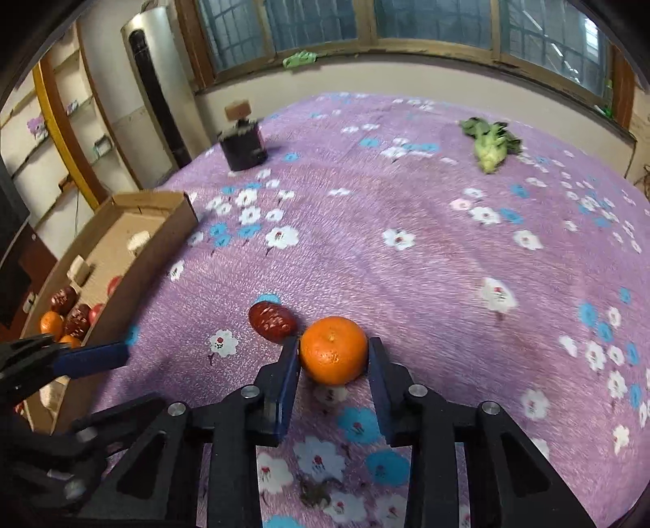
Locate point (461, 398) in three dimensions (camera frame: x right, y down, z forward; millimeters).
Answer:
(66, 60, 104)

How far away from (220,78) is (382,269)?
205.8 centimetres

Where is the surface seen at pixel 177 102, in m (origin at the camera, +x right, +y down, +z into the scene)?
(-1.061, -1.223, 1.146)

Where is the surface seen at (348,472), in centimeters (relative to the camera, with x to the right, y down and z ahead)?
(0.8, 9.1, 9.3)

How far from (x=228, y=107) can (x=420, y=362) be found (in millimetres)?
338

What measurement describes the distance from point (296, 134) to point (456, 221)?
0.289 meters

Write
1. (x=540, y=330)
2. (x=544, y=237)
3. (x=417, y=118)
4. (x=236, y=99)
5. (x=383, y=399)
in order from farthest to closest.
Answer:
(x=236, y=99)
(x=417, y=118)
(x=544, y=237)
(x=540, y=330)
(x=383, y=399)

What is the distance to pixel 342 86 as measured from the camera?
1.000m

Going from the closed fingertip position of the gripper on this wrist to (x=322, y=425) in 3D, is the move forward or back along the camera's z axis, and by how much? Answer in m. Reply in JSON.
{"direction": "back", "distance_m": 0.020}

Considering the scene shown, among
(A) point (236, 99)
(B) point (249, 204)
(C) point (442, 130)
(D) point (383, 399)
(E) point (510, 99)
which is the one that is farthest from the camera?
(A) point (236, 99)

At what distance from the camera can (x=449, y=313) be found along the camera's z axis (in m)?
0.134

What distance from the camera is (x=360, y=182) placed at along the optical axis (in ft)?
0.745

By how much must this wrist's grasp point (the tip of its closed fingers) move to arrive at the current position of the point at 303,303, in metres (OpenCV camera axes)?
(-0.018, -0.022, 0.025)

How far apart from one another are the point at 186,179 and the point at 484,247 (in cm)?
37.6

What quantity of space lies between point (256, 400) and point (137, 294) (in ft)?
0.582

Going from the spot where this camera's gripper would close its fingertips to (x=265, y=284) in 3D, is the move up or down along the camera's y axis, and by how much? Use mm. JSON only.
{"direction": "up", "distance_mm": 33}

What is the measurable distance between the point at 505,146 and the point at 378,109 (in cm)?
25.7

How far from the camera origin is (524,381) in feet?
0.326

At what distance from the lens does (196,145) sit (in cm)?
145.2

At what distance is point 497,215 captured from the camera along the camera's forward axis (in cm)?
17.8

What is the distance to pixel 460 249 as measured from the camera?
160 mm

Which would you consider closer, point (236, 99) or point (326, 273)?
point (326, 273)

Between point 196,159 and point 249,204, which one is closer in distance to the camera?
point 249,204

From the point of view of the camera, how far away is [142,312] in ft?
0.559

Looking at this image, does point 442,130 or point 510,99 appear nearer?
point 442,130

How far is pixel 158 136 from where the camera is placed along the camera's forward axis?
1398mm

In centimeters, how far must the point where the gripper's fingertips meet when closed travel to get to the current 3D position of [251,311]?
5.3
